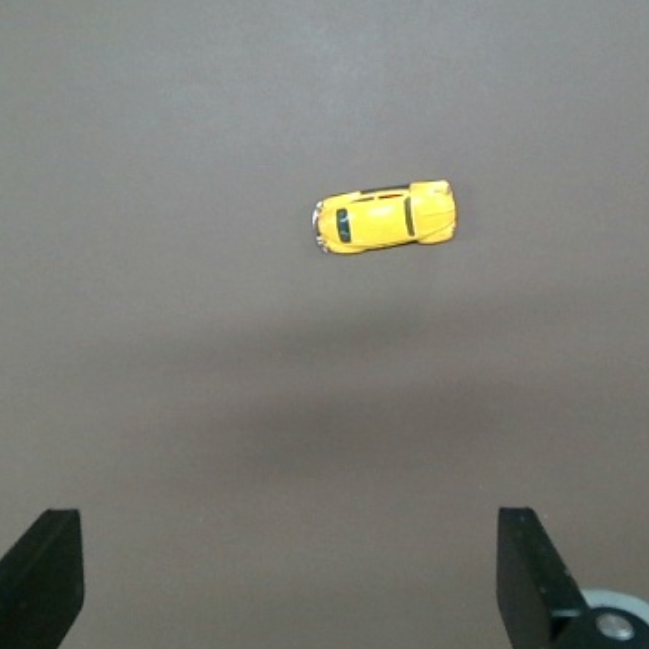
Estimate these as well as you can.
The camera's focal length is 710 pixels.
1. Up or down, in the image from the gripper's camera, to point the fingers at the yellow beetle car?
Up in the wrist-cam view.
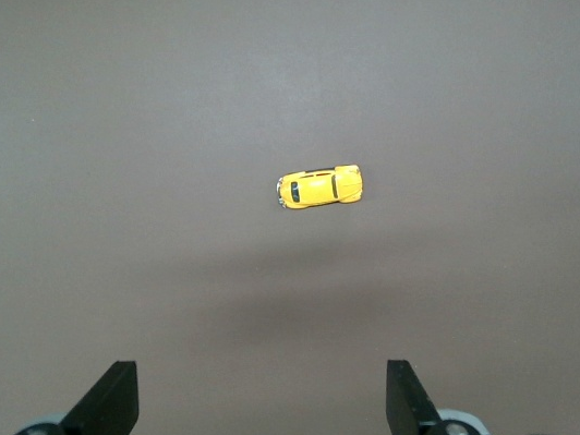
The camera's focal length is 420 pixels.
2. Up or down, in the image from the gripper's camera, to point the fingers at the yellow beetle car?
Up in the wrist-cam view.
